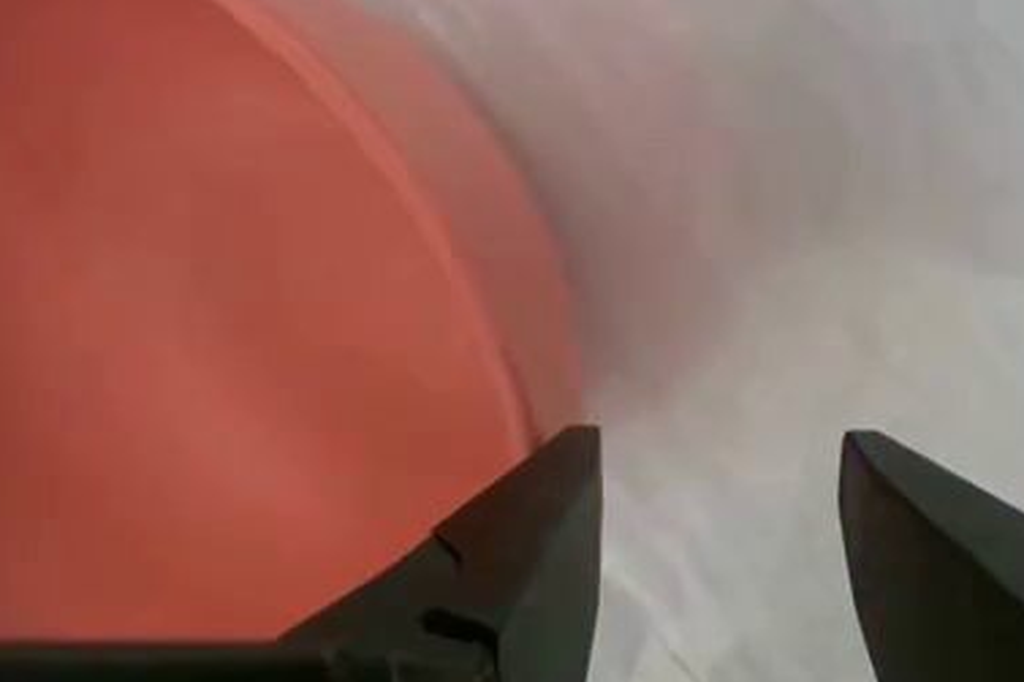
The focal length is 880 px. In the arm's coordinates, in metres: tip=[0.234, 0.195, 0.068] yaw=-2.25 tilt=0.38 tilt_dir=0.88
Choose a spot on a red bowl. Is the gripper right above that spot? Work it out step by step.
Red bowl: at (169, 349)
Going straight down, the gripper lands at: (817, 306)
Gap right in the picture ≈ -0.132 m
Gap up in the picture ≈ -0.017 m
Picture right, in the arm's axes = (cos(yaw), sin(yaw)) = (cos(-2.25), sin(-2.25)) = (-0.628, -0.778)
Picture up, in the arm's axes = (-sin(yaw), cos(yaw)) = (0.778, -0.628)
Move = gap right × picture right + gap up × picture up = -0.132 × (-0.628, -0.778) + (-0.017) × (0.778, -0.628) = (0.070, 0.113) m
New position = tip + move = (0.234, 0.195) + (0.070, 0.113) = (0.304, 0.308) m
Distance to move = √(0.070² + 0.113²) = 0.133 m
Lined up (within 0.02 m)? 0.133 ≥ 0.02, so no
